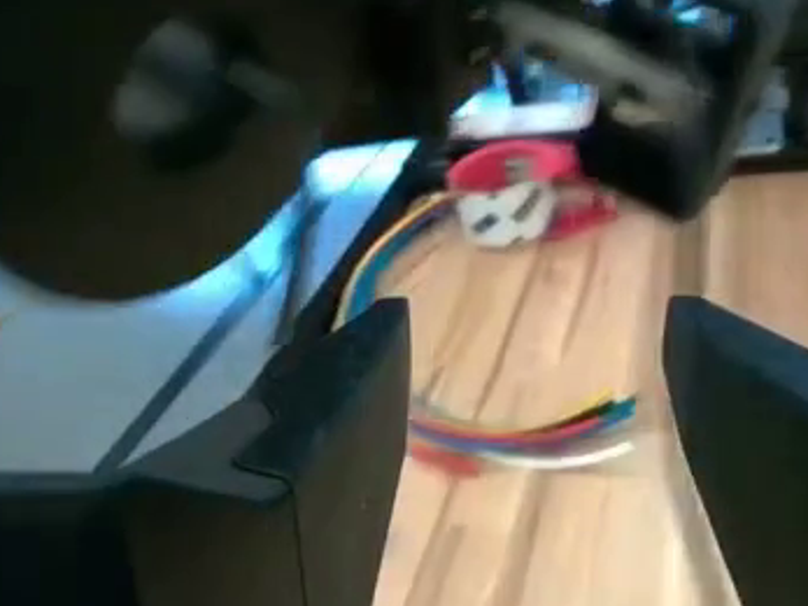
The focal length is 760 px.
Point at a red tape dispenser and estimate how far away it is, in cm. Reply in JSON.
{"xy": [525, 192], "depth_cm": 60.2}
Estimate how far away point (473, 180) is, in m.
0.624
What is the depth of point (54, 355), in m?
2.280
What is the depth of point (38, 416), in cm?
203.6
